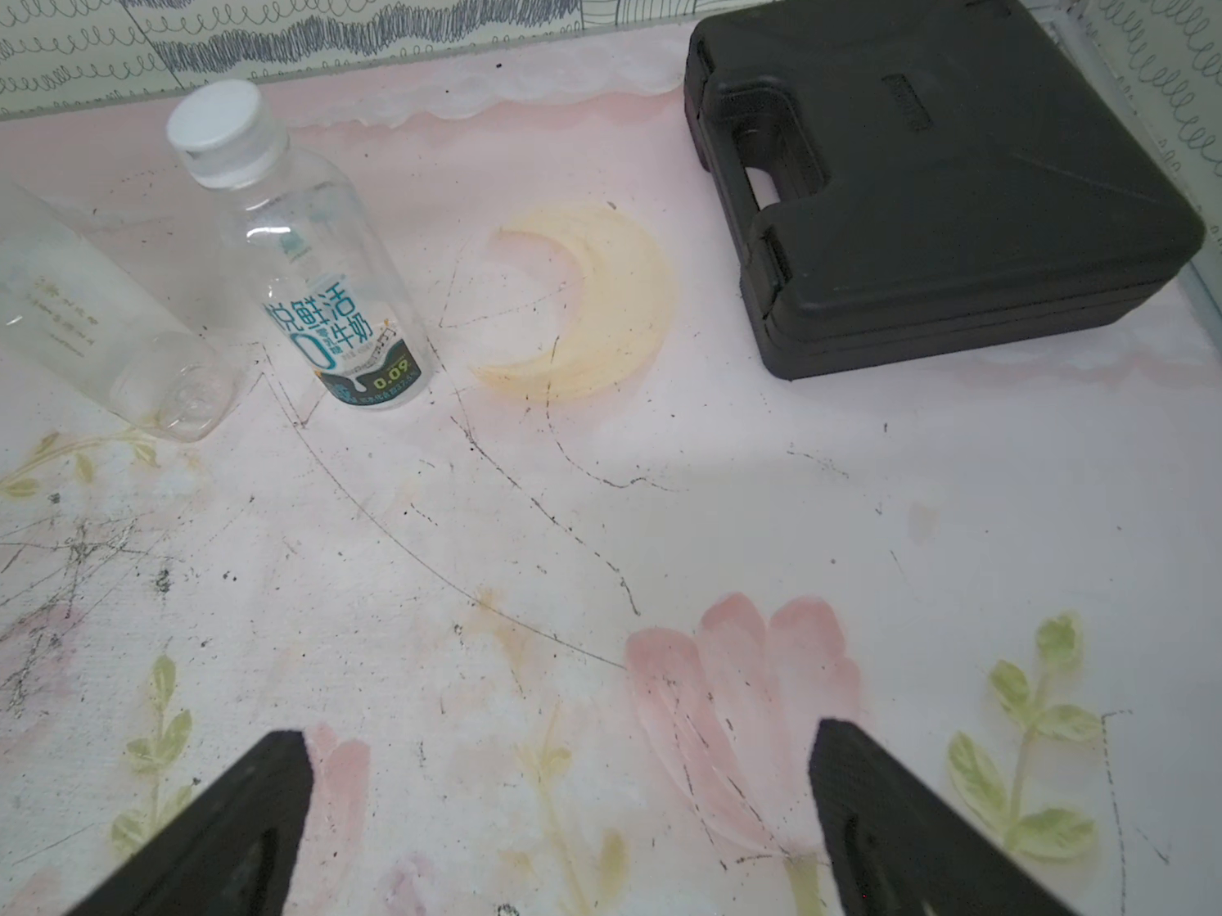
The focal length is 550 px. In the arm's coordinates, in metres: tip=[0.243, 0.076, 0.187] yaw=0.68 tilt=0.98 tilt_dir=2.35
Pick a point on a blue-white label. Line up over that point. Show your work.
Blue-white label: at (340, 336)
Spot straight below the gripper: (609, 763)
Error right in the image: about -0.123 m
Error up in the image: about 0.172 m
Image right, in the arm's axes = (cos(yaw), sin(yaw)) = (cos(0.68), sin(0.68)) = (0.778, 0.629)
Image up, in the arm's axes = (-sin(yaw), cos(yaw)) = (-0.629, 0.778)
Move = error right * image right + error up * image up = -0.123 * (0.778, 0.629) + 0.172 * (-0.629, 0.778) = (-0.204, 0.056) m
Target = tip + move = (0.243, 0.076) + (-0.204, 0.056) = (0.039, 0.132) m
Distance to move = sqrt((-0.204)^2 + 0.056^2) = 0.212 m
Lined up to begin with (within 0.02 m)? 0.212 >= 0.02, so no
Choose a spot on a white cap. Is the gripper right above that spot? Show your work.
White cap: at (214, 115)
Spot straight below the gripper: (609, 763)
Error right in the image: about -0.138 m
Error up in the image: about 0.203 m
Image right, in the arm's axes = (cos(yaw), sin(yaw)) = (cos(0.68), sin(0.68)) = (0.778, 0.629)
Image up, in the arm's axes = (-sin(yaw), cos(yaw)) = (-0.629, 0.778)
Move = error right * image right + error up * image up = -0.138 * (0.778, 0.629) + 0.203 * (-0.629, 0.778) = (-0.235, 0.071) m
Target = tip + move = (0.243, 0.076) + (-0.235, 0.071) = (0.008, 0.147) m
Distance to move = sqrt((-0.235)^2 + 0.071^2) = 0.245 m
Lined up (within 0.02 m)? 0.245 >= 0.02, so no
